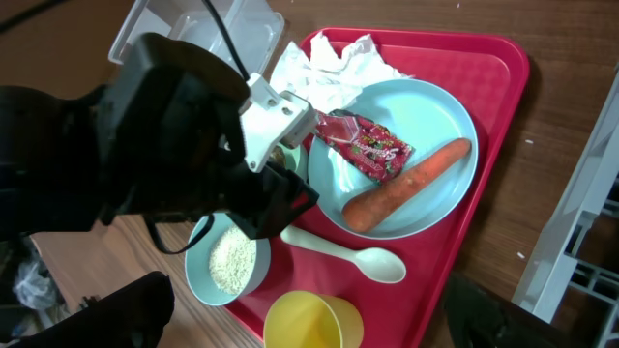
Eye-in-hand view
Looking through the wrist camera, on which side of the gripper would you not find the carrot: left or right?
Left.

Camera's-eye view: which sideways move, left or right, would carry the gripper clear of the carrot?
Left.

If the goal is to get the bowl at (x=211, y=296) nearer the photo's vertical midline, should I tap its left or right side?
Left.

